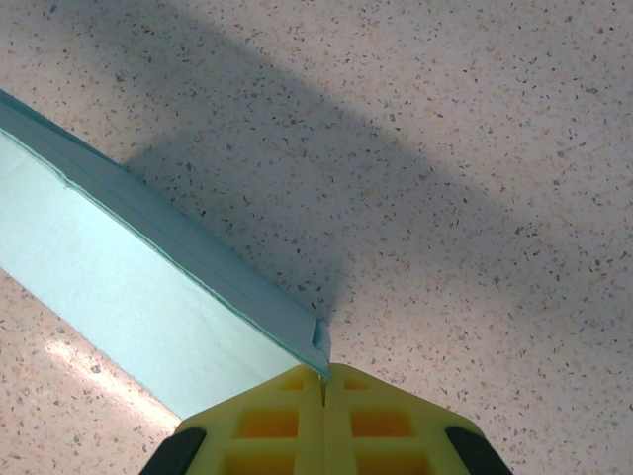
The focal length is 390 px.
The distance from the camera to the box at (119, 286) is 12.0 cm.
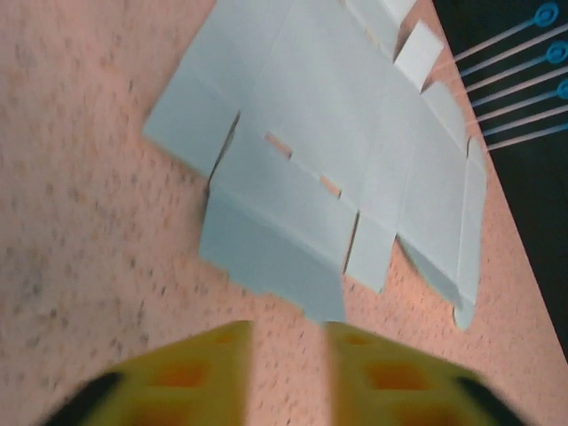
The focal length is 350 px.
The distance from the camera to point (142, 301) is 13.8 cm.
